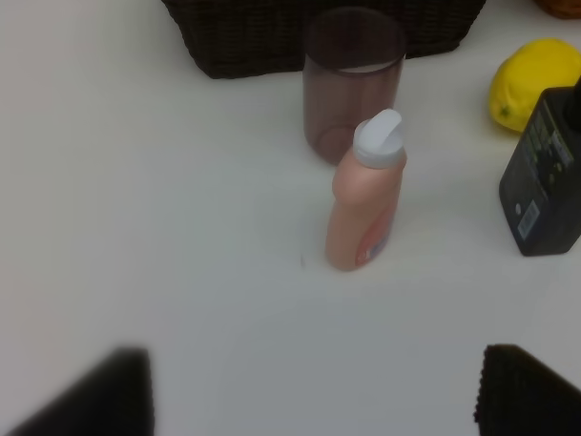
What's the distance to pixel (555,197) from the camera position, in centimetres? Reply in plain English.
From the lens, pixel (555,197) is about 31.8 cm away.

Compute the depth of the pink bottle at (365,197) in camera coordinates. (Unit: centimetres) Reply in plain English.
The distance from the camera to the pink bottle at (365,197) is 30.3 cm.

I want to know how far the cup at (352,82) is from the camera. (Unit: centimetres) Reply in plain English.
The camera depth at the cup at (352,82) is 33.6 cm.

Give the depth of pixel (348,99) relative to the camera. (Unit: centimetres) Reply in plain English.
From the viewpoint of this photo, pixel (348,99) is 34.8 cm away.

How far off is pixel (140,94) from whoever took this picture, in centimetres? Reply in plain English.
In this image, the depth of pixel (140,94) is roughly 43.8 cm.

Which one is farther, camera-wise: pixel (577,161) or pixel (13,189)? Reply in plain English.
For pixel (577,161) versus pixel (13,189), the deeper object is pixel (13,189).

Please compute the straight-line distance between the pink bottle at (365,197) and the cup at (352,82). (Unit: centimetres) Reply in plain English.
The Euclidean distance from the pink bottle at (365,197) to the cup at (352,82) measures 7.5 cm.

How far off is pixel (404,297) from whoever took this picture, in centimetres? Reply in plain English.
Looking through the camera, pixel (404,297) is about 34.7 cm away.

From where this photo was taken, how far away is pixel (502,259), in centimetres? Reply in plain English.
The estimated depth of pixel (502,259) from the camera is 36.4 cm.

